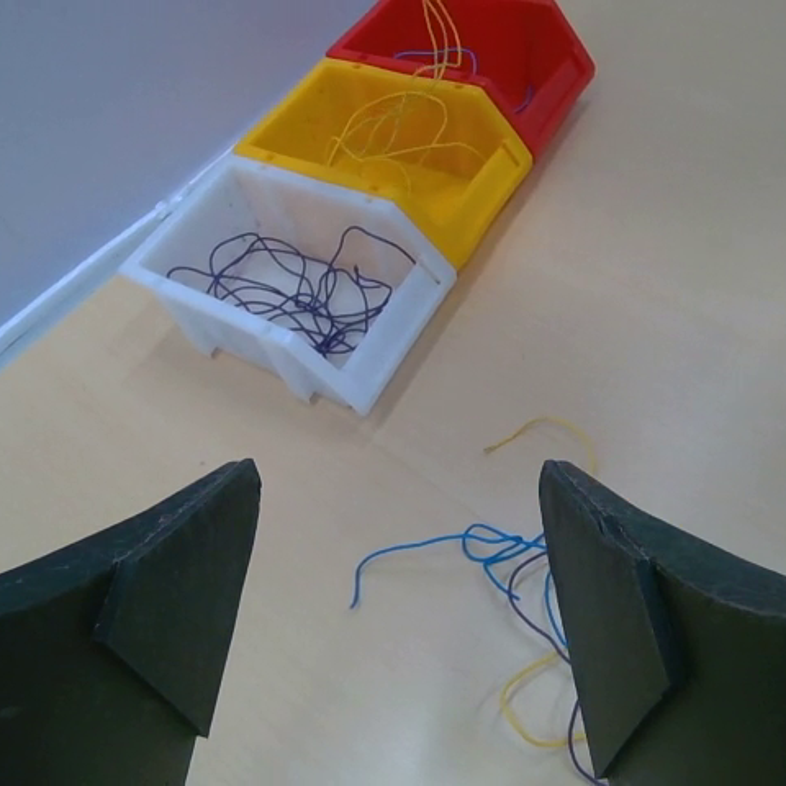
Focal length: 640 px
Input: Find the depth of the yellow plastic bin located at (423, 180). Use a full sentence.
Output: The estimated depth of the yellow plastic bin located at (423, 180) from the camera is 52.0 cm.
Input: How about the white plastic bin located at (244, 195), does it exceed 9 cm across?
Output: yes
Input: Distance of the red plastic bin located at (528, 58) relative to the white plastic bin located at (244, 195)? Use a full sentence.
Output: The white plastic bin located at (244, 195) and the red plastic bin located at (528, 58) sit about 26.6 cm from each other.
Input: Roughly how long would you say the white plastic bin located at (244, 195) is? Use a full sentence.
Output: A ruler laid along the white plastic bin located at (244, 195) would read about 18.8 cm.
